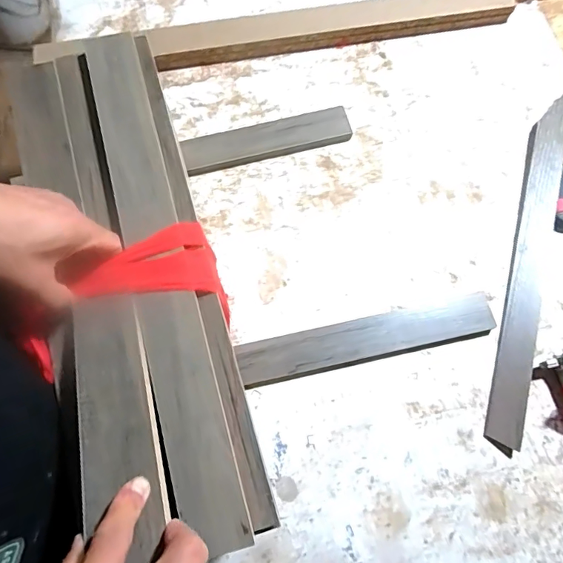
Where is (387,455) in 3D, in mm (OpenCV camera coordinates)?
(128, 211, 551)

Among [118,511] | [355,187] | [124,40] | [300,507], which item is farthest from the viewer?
[355,187]

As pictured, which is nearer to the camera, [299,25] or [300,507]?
[300,507]

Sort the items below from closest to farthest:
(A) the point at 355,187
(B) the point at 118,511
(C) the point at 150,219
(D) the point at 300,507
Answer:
(B) the point at 118,511, (C) the point at 150,219, (D) the point at 300,507, (A) the point at 355,187

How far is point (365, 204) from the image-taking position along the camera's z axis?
2.165 feet

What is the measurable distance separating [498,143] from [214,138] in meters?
0.42

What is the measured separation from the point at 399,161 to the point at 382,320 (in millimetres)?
252

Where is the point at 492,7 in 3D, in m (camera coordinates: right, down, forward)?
(0.334, -0.435, 0.740)

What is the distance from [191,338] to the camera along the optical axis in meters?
0.38

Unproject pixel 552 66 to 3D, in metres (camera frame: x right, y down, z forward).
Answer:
(0.429, -0.341, 0.742)

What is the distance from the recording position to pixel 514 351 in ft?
1.95

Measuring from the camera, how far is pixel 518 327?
0.61 m

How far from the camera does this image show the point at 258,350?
1.857ft

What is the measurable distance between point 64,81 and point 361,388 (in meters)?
0.49

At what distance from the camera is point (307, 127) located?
0.68 metres

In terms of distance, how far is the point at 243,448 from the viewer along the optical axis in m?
0.36

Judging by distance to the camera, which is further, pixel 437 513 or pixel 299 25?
pixel 299 25

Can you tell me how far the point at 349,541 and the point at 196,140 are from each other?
564 mm

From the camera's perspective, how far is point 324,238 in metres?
0.64

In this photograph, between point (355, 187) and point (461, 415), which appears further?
point (355, 187)

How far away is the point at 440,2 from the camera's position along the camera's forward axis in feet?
2.38

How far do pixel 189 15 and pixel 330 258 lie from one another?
1.593ft

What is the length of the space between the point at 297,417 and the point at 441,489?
7.38 inches
